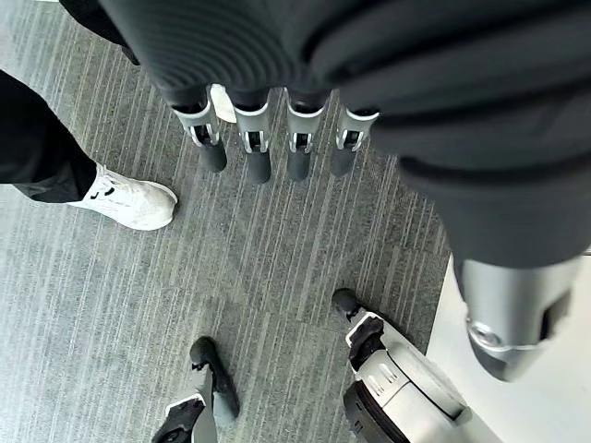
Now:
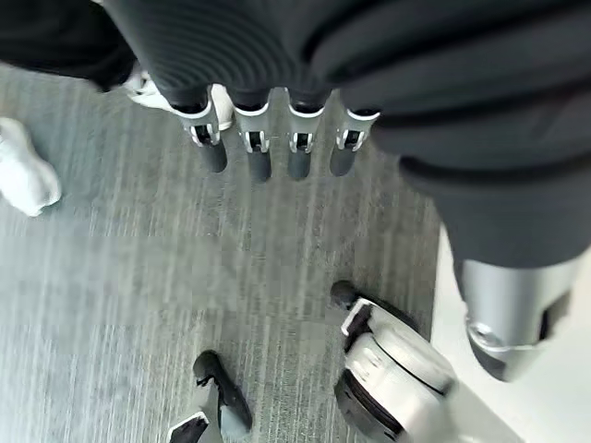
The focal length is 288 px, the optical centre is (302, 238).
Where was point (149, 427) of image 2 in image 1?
[139, 401]
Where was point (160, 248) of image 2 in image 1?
[171, 231]
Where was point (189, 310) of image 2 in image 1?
[192, 295]
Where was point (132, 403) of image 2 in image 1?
[126, 376]
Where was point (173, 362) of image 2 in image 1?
[170, 342]
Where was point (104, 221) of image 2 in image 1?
hidden
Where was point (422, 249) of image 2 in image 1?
[428, 269]
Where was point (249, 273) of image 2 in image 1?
[255, 268]
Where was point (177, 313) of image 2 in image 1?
[180, 296]
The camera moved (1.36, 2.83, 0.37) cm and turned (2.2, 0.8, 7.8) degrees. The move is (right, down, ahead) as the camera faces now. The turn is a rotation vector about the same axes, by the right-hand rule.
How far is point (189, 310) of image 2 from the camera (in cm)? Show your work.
In image 1: (192, 295)
Lens distortion: small
With the camera's turn undone = (192, 295) rotated by (-2.2, -0.8, -7.8) degrees = (196, 322)
Parallax in y = 322 - 310 = 12 px
Pixels from centre = 322 - 238 = 84 px
Depth = (focal length · move down - pixels from centre · move ahead) / parallax = (288 · 2.83 - 84 · 0.37) / 12 = (815.04 - 31.08) / 12 = 783.96 / 12 = 65.3 cm
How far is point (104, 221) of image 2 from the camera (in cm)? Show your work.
In image 1: hidden, so can't triangulate
Estimated depth ≈ 66.4 cm
